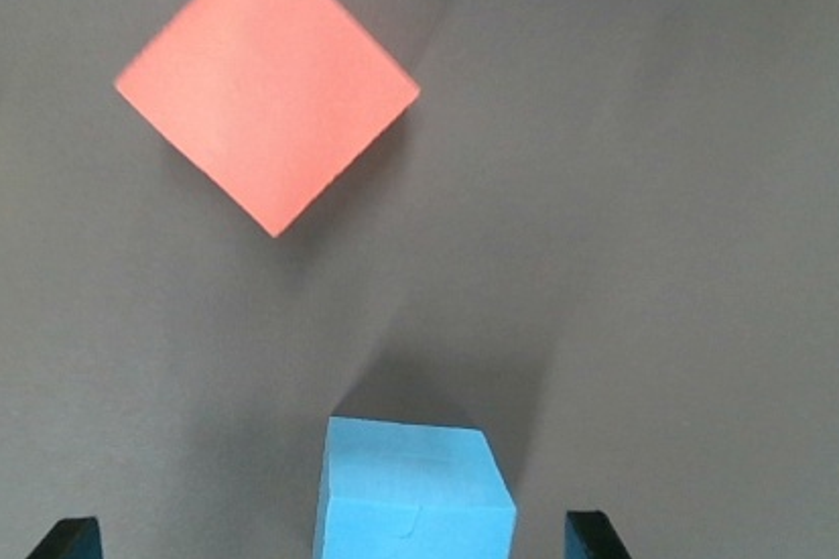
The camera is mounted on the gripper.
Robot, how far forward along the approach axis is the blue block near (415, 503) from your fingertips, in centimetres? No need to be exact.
Roughly 8 centimetres
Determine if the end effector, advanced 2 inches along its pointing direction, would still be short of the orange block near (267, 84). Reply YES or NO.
YES
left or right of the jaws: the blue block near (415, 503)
Right
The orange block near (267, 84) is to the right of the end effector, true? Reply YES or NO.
NO
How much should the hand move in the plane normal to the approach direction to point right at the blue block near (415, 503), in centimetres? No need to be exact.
Right by 2 centimetres and down by 3 centimetres
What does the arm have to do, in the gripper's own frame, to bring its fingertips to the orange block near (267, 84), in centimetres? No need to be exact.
Left by 2 centimetres, up by 10 centimetres and forward by 6 centimetres
